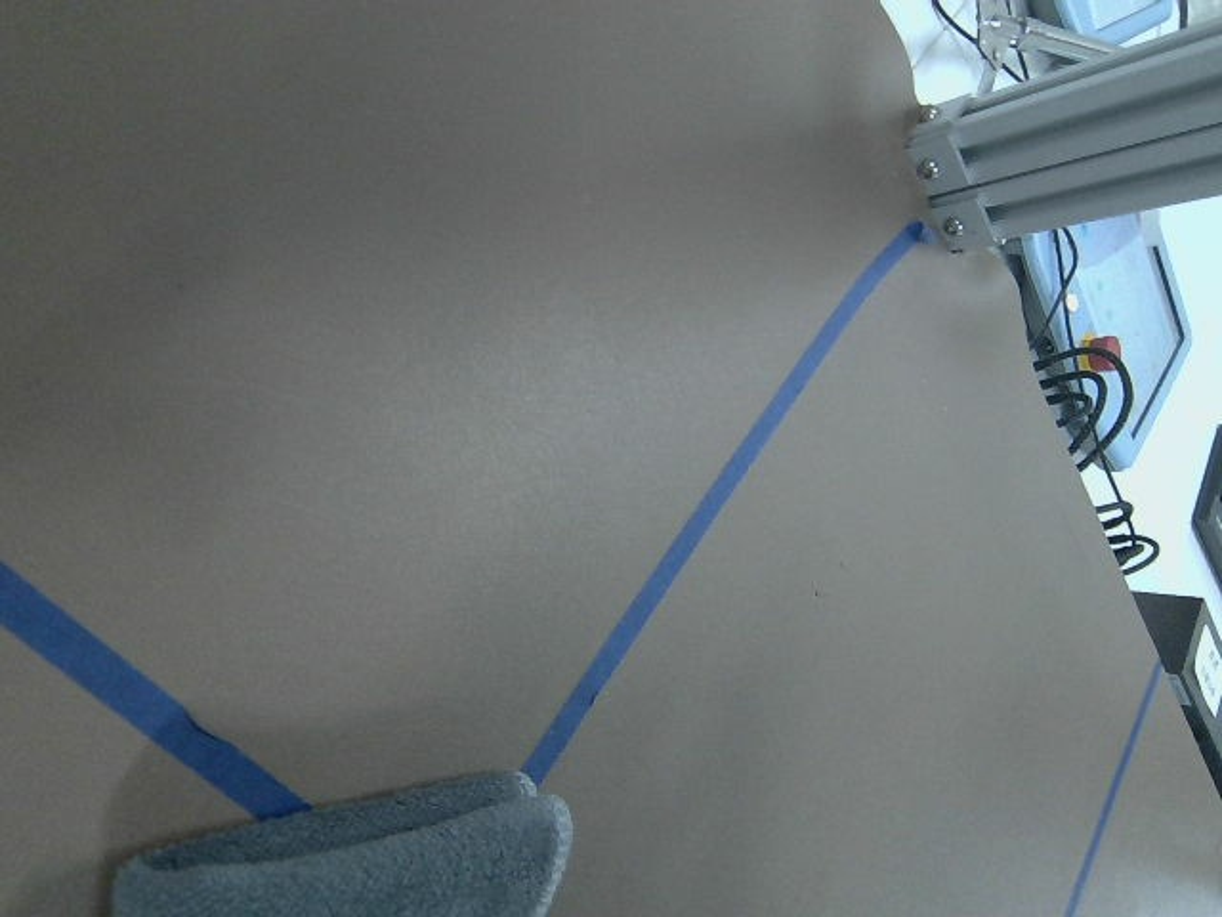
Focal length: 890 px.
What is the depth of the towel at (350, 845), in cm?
26.4
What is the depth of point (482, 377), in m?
0.28
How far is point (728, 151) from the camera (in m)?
0.35
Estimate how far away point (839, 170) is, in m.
0.39
